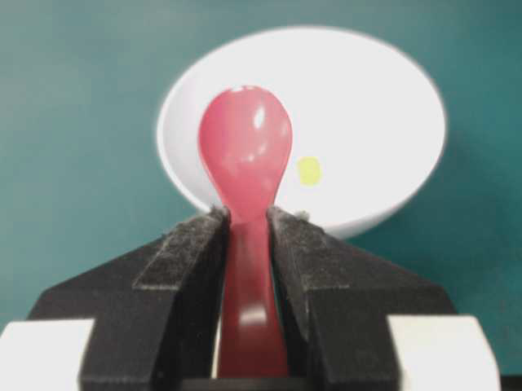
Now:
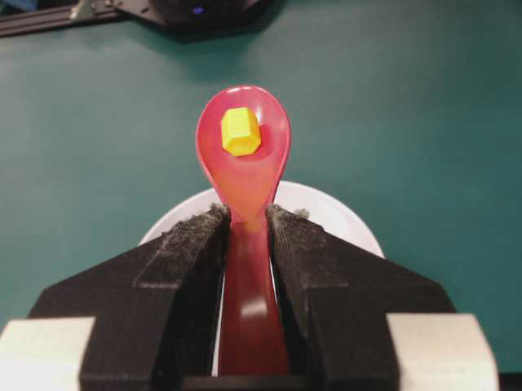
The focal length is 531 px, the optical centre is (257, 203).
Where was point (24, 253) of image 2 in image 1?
[43, 122]
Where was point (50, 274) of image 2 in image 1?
[72, 141]
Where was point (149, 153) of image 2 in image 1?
[171, 31]
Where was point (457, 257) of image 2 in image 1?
[500, 123]
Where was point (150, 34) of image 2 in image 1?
out of view
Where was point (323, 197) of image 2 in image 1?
[366, 44]
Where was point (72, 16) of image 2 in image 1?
out of view
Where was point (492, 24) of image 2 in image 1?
out of view
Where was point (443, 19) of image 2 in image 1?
out of view
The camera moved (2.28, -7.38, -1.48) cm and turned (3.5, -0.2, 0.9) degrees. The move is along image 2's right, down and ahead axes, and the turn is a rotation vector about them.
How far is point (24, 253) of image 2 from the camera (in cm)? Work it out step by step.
In image 1: (43, 122)
Lens distortion: small
With the camera's turn undone = (43, 122) rotated by (-3.5, 0.2, -0.9) degrees = (46, 158)
Shift in y = 158 − 253 = -95 px
Pixels from centre = 158 − 203 = -45 px
Depth = (focal length × move down − pixels from centre × move ahead) ÷ shift = (531 × (-7.38) − (-45) × (-1.48)) ÷ (-95) = (-3918.78 − 66.6) ÷ (-95) = -3985.38 ÷ (-95) = 42.0 cm
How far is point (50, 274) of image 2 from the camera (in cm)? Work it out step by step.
In image 1: (72, 141)
Lens distortion: small
With the camera's turn undone = (72, 141) rotated by (-3.5, 0.2, -0.9) degrees = (74, 177)
Shift in y = 177 − 274 = -97 px
Pixels from centre = 177 − 203 = -26 px
Depth = (focal length × move down − pixels from centre × move ahead) ÷ shift = (531 × (-7.38) − (-26) × (-1.48)) ÷ (-97) = (-3918.78 − 38.48) ÷ (-97) = -3957.26 ÷ (-97) = 40.8 cm
